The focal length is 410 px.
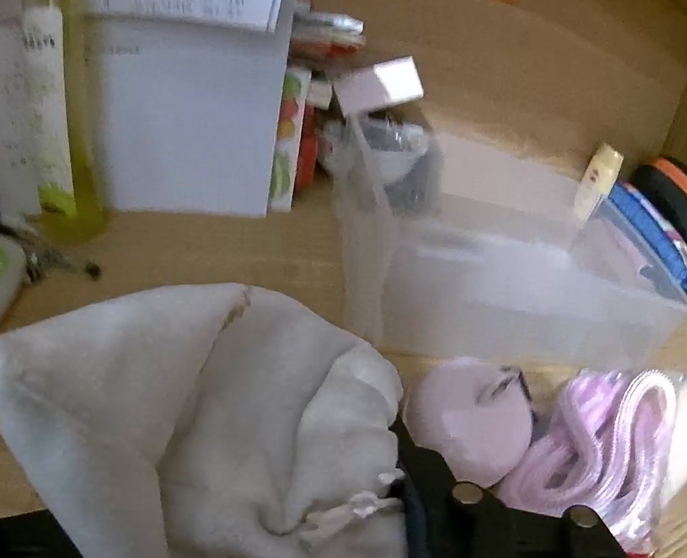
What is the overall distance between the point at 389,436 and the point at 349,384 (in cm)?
1.6

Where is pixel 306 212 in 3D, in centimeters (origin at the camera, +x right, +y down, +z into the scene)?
(-2.8, -5.3, 32.0)

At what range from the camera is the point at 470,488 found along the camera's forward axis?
3.13 inches

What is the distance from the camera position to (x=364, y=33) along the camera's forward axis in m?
0.34

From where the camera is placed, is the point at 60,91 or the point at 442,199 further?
the point at 442,199

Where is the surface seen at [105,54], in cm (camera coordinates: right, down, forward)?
(-14.5, -15.0, 20.5)

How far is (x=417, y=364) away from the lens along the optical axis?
225 mm

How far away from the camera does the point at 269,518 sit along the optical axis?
2.81 inches

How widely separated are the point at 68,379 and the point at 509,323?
21.2 cm

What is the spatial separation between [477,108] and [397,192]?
0.562ft

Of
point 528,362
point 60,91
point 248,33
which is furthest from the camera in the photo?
point 528,362

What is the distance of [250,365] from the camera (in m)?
0.09

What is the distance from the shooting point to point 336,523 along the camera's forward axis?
73mm

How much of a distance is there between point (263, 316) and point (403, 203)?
10.48 inches

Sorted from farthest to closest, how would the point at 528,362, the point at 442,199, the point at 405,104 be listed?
the point at 405,104 → the point at 442,199 → the point at 528,362

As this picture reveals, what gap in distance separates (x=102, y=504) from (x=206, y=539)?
22mm

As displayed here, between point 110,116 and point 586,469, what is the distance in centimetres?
33.9

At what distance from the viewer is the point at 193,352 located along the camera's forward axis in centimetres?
7.4

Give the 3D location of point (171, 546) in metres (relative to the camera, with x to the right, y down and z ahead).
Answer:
(-0.030, 0.049, 0.059)

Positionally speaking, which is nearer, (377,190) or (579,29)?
(377,190)

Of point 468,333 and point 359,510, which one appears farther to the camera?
point 468,333

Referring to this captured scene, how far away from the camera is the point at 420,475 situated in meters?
0.09

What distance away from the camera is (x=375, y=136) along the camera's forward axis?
300 mm
